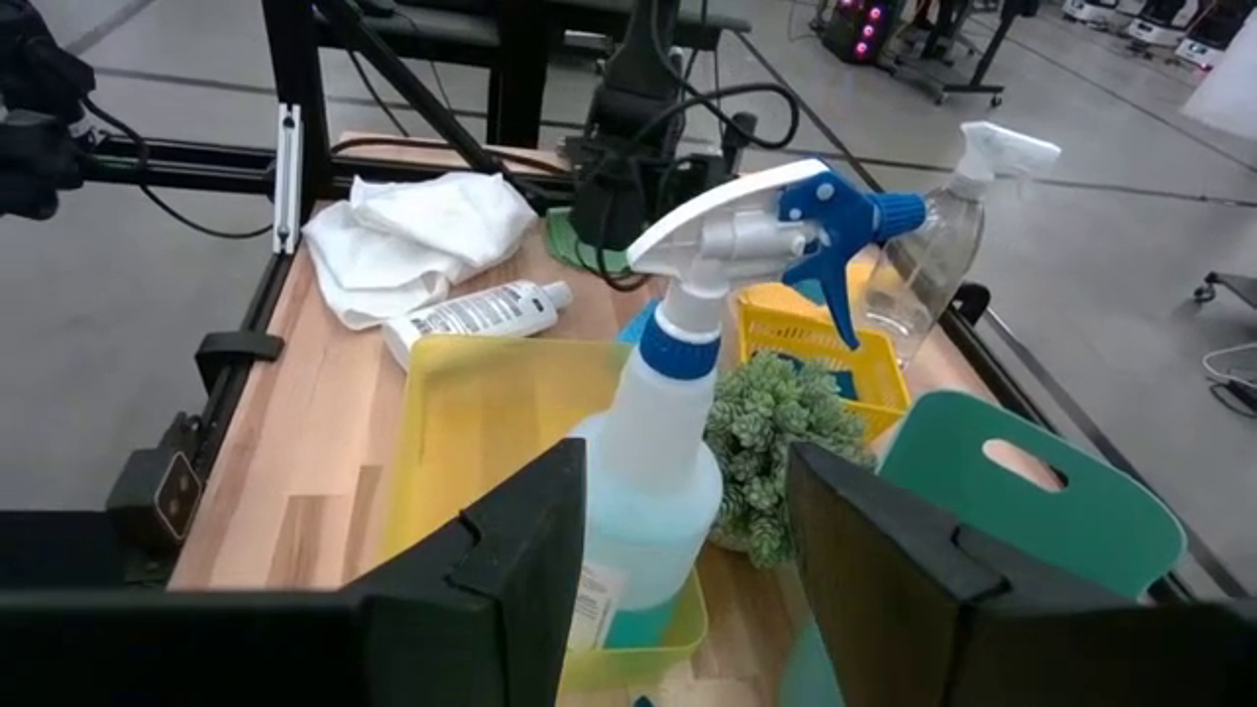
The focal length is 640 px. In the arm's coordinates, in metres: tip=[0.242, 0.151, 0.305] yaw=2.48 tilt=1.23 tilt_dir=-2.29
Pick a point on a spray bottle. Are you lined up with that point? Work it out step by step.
Spray bottle: at (782, 222)
Going straight down, the gripper lands: below the picture
Error right in the picture ≈ 0.048 m
Error up in the picture ≈ 0.136 m
Picture right, in the arm's axes = (cos(yaw), sin(yaw)) = (cos(2.48), sin(2.48)) = (-0.789, 0.614)
Picture up, in the arm's axes = (-sin(yaw), cos(yaw)) = (-0.614, -0.789)
Move = error right × picture right + error up × picture up = 0.048 × (-0.789, 0.614) + 0.136 × (-0.614, -0.789) = (-0.121, -0.078) m
New position = tip + move = (0.242, 0.151) + (-0.121, -0.078) = (0.121, 0.073) m
Length of the move = √((-0.121)² + (-0.078)²) = 0.144 m
Lined up (within 0.02 m)? 0.144 ≥ 0.02, so no
